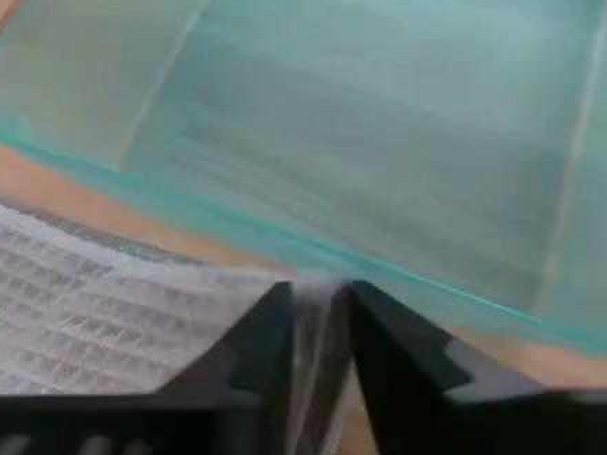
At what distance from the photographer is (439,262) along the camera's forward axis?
0.163m

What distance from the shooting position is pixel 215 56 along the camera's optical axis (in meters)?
0.197

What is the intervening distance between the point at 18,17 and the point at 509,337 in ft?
0.848

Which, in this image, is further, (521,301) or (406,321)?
(521,301)

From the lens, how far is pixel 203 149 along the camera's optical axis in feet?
0.600

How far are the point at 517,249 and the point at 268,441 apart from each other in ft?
0.428

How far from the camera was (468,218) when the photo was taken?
0.549ft

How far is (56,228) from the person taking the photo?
158mm

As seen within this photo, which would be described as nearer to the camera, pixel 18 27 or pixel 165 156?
pixel 165 156

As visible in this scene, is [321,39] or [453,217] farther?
[321,39]

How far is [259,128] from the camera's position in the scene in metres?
0.184

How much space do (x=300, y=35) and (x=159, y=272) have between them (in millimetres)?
120

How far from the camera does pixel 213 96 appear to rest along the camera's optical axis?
0.191 m

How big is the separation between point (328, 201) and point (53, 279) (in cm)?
10.2

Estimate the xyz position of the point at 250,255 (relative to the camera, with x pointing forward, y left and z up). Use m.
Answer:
(0.168, 0.020, -0.011)

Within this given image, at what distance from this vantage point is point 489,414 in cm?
4.9

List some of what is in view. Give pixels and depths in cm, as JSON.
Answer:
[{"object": "green tray", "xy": [388, 125], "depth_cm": 18.1}]

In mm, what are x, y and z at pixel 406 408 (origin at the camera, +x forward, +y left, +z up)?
(71, -16, -28)
